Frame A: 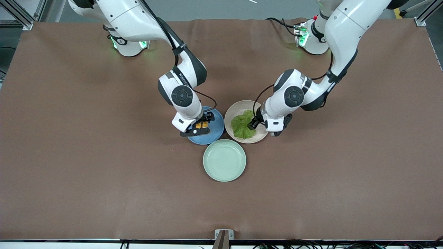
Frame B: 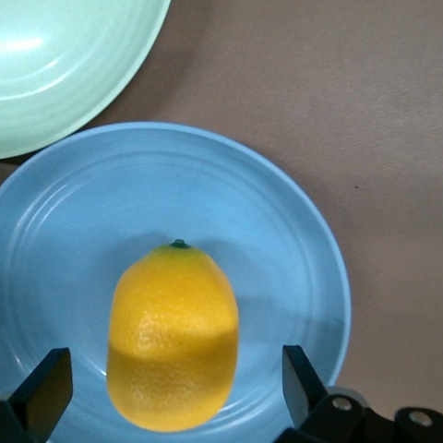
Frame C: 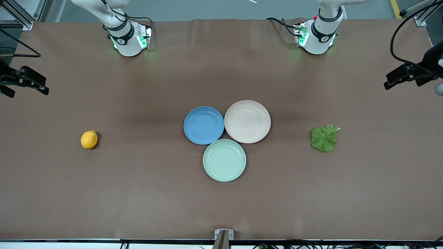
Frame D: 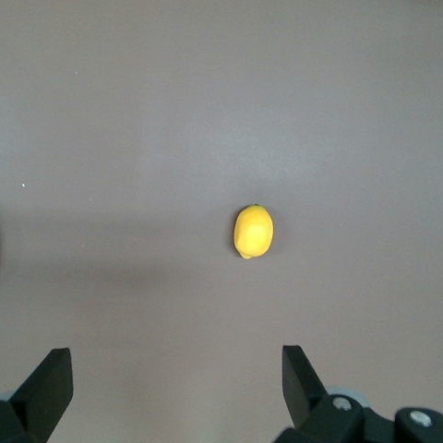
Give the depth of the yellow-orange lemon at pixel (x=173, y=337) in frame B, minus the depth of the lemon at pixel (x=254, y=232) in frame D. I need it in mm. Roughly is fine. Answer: -434 mm
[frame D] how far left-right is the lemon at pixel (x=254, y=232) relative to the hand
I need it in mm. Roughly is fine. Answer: Right by 101 mm
